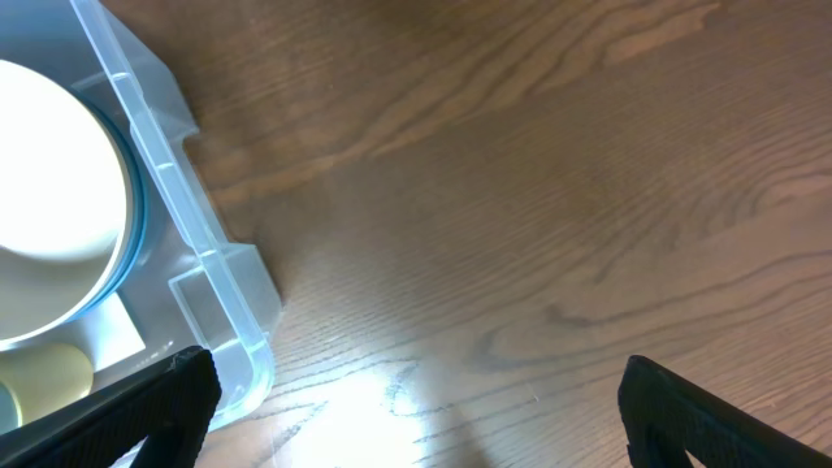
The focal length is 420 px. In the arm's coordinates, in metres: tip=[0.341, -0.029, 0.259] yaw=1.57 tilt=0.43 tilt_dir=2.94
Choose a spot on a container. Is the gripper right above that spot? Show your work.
Container: at (198, 293)
Going straight down, the gripper lands at: (384, 269)
Offset right in the picture ≈ -0.152 m
Offset up in the picture ≈ -0.019 m
Picture right, in the arm's axes = (cos(yaw), sin(yaw)) = (cos(1.57), sin(1.57)) = (0.001, 1.000)
Picture up, in the arm's axes = (-sin(yaw), cos(yaw)) = (-1.000, 0.001)
Move = offset right · picture right + offset up · picture up = -0.152 · (0.001, 1.000) + (-0.019) · (-1.000, 0.001) = (0.019, -0.152) m
Goal = tip + move = (0.341, -0.029) + (0.019, -0.152) = (0.360, -0.181) m
Distance to move = √(0.019² + (-0.152)²) = 0.153 m
Lined up (within 0.02 m)? 0.153 ≥ 0.02, so no
